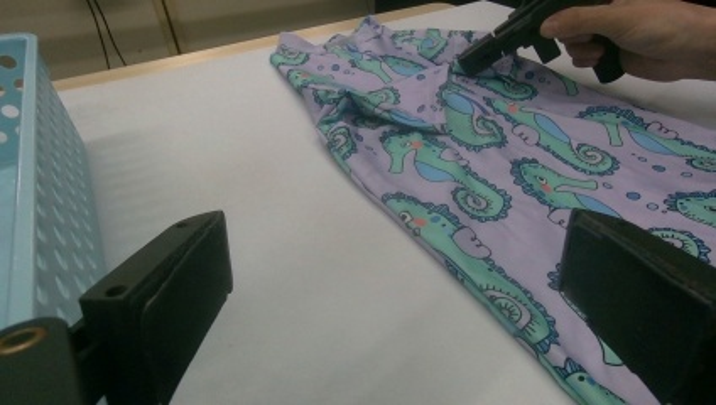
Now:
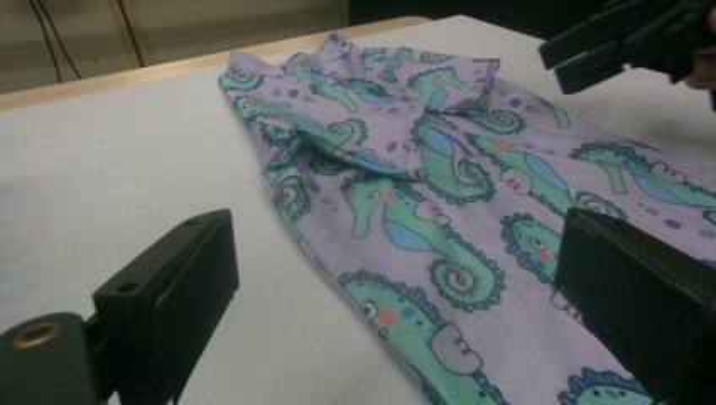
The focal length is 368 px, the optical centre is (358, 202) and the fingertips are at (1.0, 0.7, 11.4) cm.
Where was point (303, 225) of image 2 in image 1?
[351, 162]
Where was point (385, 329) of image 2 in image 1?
[418, 229]
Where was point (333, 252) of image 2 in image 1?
[376, 180]
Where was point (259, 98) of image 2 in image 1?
[307, 71]
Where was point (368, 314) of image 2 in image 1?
[405, 220]
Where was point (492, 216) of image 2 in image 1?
[503, 158]
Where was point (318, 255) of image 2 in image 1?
[364, 182]
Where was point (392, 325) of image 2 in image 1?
[423, 226]
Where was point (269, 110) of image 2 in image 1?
[318, 79]
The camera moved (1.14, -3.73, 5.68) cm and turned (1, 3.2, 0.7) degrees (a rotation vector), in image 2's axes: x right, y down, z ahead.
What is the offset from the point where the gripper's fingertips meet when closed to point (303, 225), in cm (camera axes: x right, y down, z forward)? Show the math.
In image 1: (351, 162)
Lens distortion: small
Corrected for the turn = (351, 162) rotated by (-1, -3.2, -0.7) degrees = (330, 169)
Disparity in y = 169 - 225 = -56 px
Pixels from centre = 169 - 202 = -33 px
Depth = (focal length * move down - pixels from centre * move ahead) / disparity = (368 * (-3.73) - (-33) * 5.68) / (-56) = (-1372.64 - (-187.44)) / (-56) = -1185.2 / (-56) = 21.2 cm
Right of the camera = (x - centre x) * depth / focal length = (303 - 358) * 21.2 / 368 = -3.2 cm
Down from the camera = (y - centre y) * depth / focal length = (225 - 202) * 21.2 / 368 = 1.3 cm
Offset = (right, down, depth) - fingertips = (-3.2, 1.3, 21.2) - (1.0, 0.7, 11.4) = (-4.2, 0.6, 9.8) cm
Between the fingers? no
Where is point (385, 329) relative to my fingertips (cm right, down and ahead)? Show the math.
In image 1: (418, 229)
Lens distortion: small
Corrected for the turn = (418, 229) rotated by (-1, -3.2, -0.7) degrees = (398, 235)
Disparity in y = 235 - 329 = -94 px
Pixels from centre = 235 - 202 = 33 px
Depth = (focal length * move down - pixels from centre * move ahead) / disparity = (368 * (-3.73) - 33 * 5.68) / (-94) = (-1372.64 - 187.44) / (-94) = -1560.08 / (-94) = 16.6 cm
Right of the camera = (x - centre x) * depth / focal length = (385 - 358) * 16.6 / 368 = 1.2 cm
Down from the camera = (y - centre y) * depth / focal length = (329 - 202) * 16.6 / 368 = 5.7 cm
Offset = (right, down, depth) - fingertips = (1.2, 5.7, 16.6) - (1.0, 0.7, 11.4) = (0.2, 5.0, 5.2) cm
Between the fingers? no
